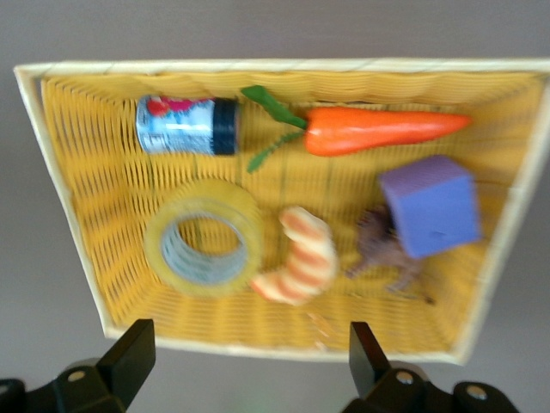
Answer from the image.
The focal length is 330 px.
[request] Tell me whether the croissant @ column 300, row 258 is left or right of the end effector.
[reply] Right.
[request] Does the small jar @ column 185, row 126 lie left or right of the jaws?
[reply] Left.
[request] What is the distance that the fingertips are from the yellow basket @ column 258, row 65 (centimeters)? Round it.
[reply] 17 cm.
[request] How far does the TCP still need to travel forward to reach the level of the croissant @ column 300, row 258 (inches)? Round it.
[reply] 7 in.
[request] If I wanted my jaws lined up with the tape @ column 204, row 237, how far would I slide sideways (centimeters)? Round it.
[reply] 7 cm left.
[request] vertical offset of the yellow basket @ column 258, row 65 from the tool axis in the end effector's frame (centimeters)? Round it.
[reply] 15 cm up.
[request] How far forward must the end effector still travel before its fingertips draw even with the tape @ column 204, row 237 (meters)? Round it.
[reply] 0.21 m.
